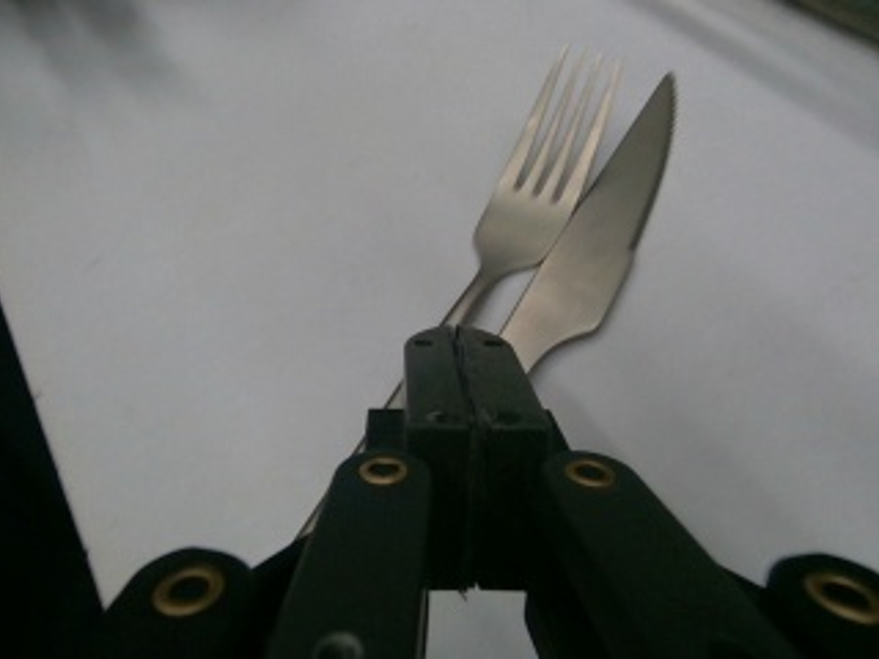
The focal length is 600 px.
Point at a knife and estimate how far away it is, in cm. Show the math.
Pixel: (564, 303)
Endpoints: (579, 210), (635, 245)
Apparent span = √((635 − 579)² + (245 − 210)²) = 66 px
Physical span ≈ 1.8 cm
Distance from the camera = focal length × physical span / apparent span = 600 × 1.8 / 66 = 16.4 cm
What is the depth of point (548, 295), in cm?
15.6
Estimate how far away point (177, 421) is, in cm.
15.9
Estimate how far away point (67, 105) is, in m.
0.235
